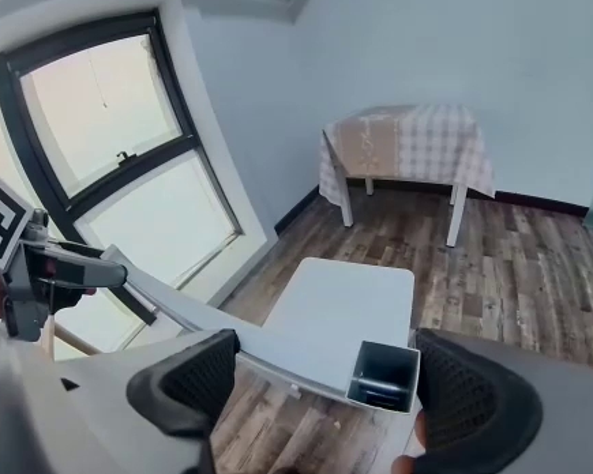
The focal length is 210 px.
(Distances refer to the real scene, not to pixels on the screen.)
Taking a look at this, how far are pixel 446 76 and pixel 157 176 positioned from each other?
1949 millimetres

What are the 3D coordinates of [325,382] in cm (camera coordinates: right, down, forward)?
(1.0, 5.8, 7.2)

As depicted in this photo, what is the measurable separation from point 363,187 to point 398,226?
69.4cm

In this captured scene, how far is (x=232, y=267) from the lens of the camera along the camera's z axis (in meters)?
1.377

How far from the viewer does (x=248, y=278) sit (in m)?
1.374

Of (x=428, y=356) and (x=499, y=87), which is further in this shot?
(x=499, y=87)

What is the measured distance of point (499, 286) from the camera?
748mm

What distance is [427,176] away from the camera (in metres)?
0.871

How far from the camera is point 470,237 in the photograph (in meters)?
1.044

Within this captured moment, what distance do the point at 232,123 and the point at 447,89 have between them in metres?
1.413

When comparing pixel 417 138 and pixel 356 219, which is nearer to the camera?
pixel 417 138

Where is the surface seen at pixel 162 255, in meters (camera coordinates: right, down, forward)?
(-0.873, 0.122, 1.258)

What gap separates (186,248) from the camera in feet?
4.569

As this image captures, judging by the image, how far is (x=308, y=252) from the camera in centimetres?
140.1

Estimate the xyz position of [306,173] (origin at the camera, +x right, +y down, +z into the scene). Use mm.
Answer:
(77, -560, 1774)

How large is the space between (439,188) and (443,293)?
1.021 metres

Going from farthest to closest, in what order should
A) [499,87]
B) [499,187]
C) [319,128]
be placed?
[319,128] → [499,187] → [499,87]

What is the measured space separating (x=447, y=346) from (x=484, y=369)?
18mm

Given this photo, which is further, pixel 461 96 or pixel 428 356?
pixel 461 96

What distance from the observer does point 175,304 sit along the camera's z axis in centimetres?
13.6

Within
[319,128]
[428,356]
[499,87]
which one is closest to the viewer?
[428,356]

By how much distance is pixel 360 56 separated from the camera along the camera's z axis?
1.164 m

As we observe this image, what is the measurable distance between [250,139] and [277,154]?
10.52 inches
